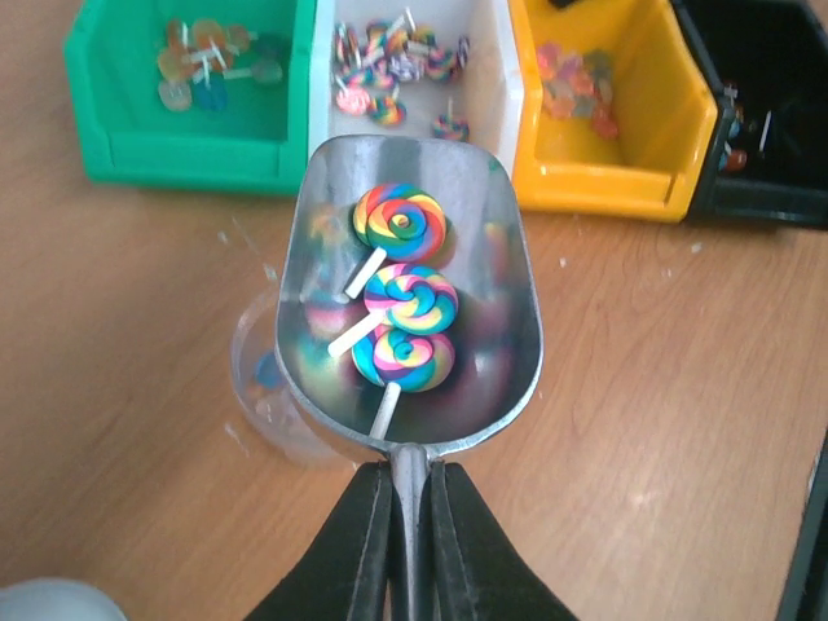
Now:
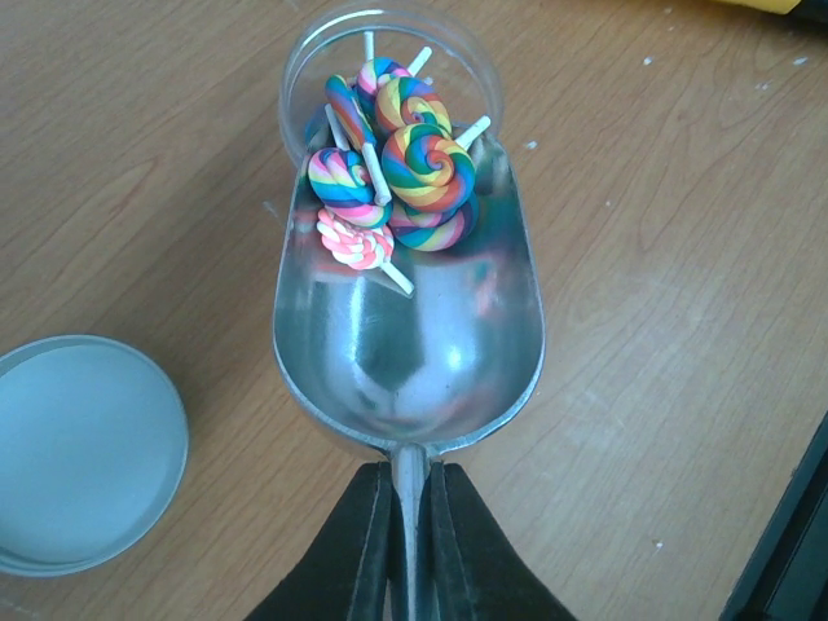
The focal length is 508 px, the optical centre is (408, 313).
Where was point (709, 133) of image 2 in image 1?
[626, 319]
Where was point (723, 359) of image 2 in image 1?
[670, 538]
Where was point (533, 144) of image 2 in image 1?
hidden
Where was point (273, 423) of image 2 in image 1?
out of view
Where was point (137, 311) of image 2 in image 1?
[103, 545]
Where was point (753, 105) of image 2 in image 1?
[662, 289]
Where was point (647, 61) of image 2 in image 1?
[563, 262]
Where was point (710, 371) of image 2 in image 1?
[659, 553]
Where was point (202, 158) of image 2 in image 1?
[171, 391]
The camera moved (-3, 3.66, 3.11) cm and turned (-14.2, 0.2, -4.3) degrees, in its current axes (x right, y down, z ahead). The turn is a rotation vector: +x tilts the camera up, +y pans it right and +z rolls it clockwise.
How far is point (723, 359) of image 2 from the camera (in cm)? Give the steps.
Match in image 1: (670, 538)
Lens distortion: small
With the camera's turn undone = (670, 538) rotated by (14.2, -0.2, 4.3) degrees = (636, 417)
Disparity in x = 636 − 723 = -87 px
Pixels from centre = 636 − 408 = 228 px
Depth = (focal length × move right − pixels from centre × move ahead) ÷ disparity = (508 × (-3) − 228 × 3.11) ÷ (-87) = (-1524 − 709.08) ÷ (-87) = -2233.08 ÷ (-87) = 25.7 cm
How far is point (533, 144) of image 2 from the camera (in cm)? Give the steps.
Match in image 1: hidden, so can't triangulate
Estimated depth ≈ 25.9 cm
